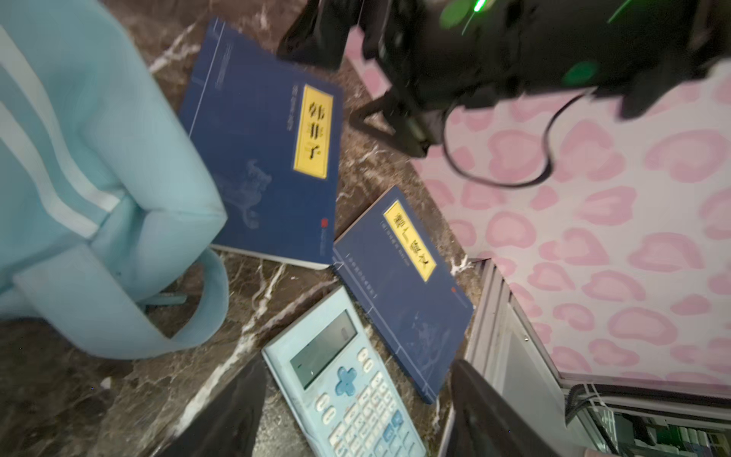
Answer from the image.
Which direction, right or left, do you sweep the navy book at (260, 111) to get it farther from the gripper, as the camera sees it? Left
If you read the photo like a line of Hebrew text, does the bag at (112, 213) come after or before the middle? After
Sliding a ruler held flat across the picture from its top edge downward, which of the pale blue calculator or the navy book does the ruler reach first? The navy book
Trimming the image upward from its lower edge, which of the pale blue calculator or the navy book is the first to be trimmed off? The pale blue calculator
